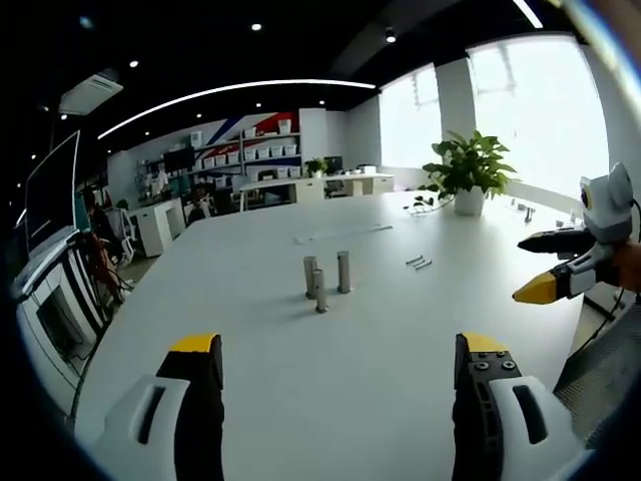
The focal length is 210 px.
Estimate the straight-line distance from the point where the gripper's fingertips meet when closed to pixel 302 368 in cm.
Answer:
11.2

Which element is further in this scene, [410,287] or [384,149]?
[384,149]

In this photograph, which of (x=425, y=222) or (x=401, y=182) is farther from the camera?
(x=401, y=182)

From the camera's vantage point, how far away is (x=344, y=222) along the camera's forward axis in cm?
69.8

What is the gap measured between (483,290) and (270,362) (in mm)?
339

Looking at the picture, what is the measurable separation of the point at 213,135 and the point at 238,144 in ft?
2.692

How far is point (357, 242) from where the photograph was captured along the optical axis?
1.744ft

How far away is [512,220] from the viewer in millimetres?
674

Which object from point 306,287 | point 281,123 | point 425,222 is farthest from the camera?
point 281,123

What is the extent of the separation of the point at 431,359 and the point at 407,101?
160.38 inches

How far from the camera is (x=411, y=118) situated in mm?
3065

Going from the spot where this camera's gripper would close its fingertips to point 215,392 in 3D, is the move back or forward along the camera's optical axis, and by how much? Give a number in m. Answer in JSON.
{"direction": "back", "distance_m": 0.055}

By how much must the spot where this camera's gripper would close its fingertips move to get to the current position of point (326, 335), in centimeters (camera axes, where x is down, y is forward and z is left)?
(5.3, 12.7, 1.3)

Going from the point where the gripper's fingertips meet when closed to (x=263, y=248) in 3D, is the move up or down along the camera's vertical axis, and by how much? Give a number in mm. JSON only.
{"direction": "up", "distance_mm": 48}

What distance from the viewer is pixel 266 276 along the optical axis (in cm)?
38.5

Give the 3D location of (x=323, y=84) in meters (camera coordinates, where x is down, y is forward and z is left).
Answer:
(-3.694, 3.914, 0.254)

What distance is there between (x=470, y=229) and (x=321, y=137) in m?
5.220

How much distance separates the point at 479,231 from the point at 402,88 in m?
3.861

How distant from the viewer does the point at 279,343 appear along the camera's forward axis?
0.229 meters

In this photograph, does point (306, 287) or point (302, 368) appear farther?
point (306, 287)

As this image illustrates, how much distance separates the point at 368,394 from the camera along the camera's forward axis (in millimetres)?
161

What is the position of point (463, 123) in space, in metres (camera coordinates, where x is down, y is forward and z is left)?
(-1.530, 2.013, -1.646)

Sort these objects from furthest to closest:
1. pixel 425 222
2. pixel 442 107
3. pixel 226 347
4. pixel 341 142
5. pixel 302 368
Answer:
1. pixel 341 142
2. pixel 442 107
3. pixel 425 222
4. pixel 226 347
5. pixel 302 368

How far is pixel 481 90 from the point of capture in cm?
161.3

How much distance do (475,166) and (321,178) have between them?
101.98 inches

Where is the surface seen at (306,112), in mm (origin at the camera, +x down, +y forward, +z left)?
(-3387, 4708, 696)

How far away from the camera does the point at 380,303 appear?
0.295 meters
